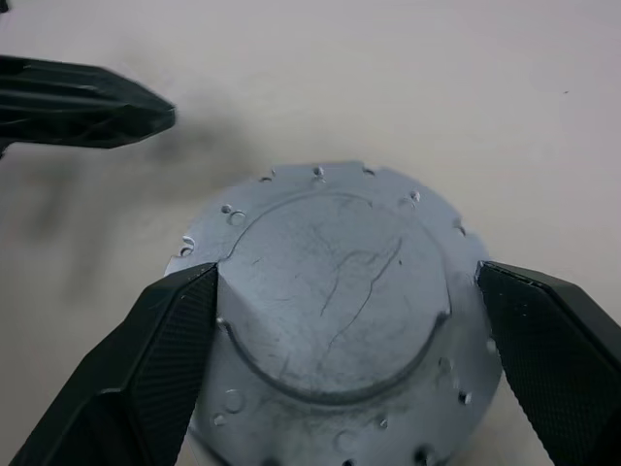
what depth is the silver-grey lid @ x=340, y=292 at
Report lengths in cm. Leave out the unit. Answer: 9
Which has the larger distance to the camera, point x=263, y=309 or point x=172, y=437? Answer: point x=263, y=309
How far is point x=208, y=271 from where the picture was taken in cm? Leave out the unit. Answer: 9
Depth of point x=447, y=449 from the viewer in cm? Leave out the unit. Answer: 8
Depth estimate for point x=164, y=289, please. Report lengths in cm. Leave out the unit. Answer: 8
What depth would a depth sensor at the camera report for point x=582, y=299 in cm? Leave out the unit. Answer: 7
